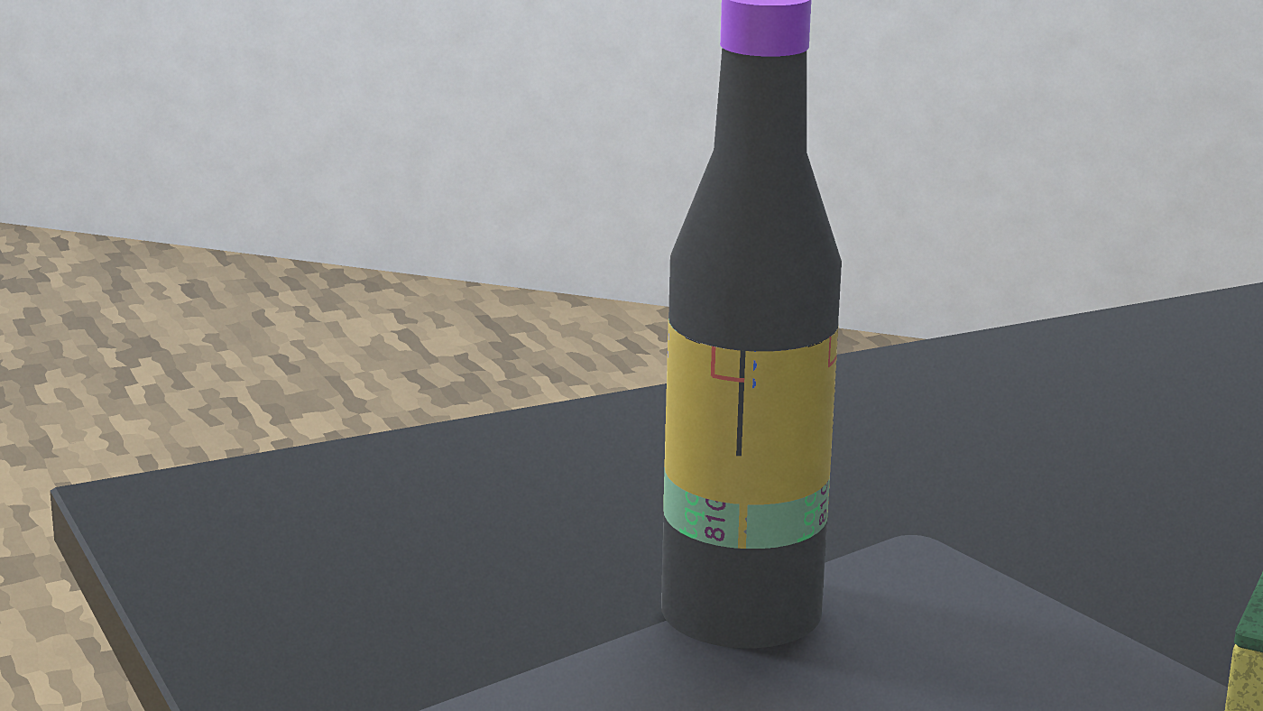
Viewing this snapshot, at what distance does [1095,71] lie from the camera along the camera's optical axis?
3.198m

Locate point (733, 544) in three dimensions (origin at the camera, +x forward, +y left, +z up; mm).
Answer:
(775, -36, -67)

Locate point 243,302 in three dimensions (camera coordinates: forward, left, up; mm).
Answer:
(3519, 624, 85)

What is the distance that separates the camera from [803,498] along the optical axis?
775 mm

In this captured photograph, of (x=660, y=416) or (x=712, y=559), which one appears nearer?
(x=712, y=559)

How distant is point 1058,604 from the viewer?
82.6 centimetres

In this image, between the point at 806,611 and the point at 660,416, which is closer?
the point at 806,611

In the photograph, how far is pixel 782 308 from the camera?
74.3 centimetres

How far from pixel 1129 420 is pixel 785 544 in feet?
0.924

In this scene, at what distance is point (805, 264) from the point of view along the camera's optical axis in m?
0.743

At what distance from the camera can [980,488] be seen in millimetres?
927

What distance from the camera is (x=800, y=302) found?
745 millimetres

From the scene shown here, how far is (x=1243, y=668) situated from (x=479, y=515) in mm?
315

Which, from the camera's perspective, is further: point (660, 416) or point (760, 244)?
point (660, 416)

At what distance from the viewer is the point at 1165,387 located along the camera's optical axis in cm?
103.5

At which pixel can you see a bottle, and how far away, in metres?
(751,355), 0.748 metres

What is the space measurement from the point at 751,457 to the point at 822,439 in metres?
0.029

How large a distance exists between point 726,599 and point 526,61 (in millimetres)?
2743
